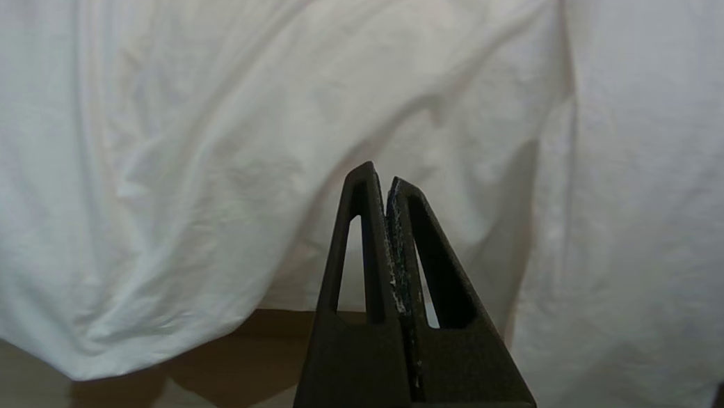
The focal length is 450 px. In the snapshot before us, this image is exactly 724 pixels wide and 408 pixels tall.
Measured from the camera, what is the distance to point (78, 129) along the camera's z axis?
343 millimetres

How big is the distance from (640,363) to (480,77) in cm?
25.5

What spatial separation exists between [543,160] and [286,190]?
0.595 ft

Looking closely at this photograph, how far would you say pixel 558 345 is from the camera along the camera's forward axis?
327 mm

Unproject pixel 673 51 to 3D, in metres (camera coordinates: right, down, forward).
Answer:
(0.206, -0.101, 0.301)

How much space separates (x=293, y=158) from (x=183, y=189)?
90 mm

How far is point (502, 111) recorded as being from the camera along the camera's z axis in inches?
13.77

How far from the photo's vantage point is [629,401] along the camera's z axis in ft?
1.334

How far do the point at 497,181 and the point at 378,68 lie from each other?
126 mm

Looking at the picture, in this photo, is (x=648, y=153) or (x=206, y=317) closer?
(x=648, y=153)

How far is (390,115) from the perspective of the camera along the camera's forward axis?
33.0 cm

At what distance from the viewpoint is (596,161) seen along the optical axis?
0.966 ft

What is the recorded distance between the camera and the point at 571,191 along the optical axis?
0.300 m

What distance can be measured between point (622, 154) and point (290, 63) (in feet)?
0.793

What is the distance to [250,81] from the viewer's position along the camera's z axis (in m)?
0.347

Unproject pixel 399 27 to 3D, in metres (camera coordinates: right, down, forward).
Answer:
(0.029, -0.135, 0.347)

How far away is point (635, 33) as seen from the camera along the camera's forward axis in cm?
30.6

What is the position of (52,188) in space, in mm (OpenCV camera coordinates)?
(-230, -12, 329)

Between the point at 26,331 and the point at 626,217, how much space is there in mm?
420
